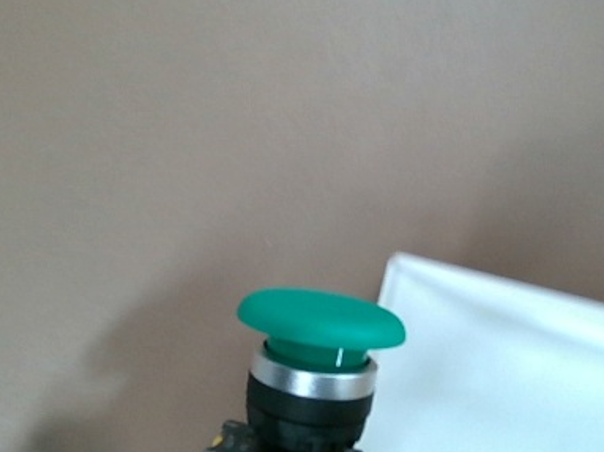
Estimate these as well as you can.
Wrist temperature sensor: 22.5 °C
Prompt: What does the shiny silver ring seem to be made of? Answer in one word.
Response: Metal

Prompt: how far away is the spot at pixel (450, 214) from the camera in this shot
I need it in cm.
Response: 34.8 cm, roughly.

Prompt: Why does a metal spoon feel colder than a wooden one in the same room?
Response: Metal conducts heat away from your hand faster than wood does, so it feels colder even at the same temperature.

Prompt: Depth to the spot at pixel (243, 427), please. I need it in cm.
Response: About 15.0 cm.

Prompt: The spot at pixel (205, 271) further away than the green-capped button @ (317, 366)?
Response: Yes

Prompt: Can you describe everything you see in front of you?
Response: I see a green mushroom-style push button with a silver collar and a black base near the bottom of the view. A white object with a raised edge is to its right, and a plain beige-brown surface with soft shadows fills the rest of the background.

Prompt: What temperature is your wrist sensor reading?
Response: My wrist temperature sensor reads 22.5 °C.

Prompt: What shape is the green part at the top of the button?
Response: It is a wide, rounded disc, like a mushroom cap.

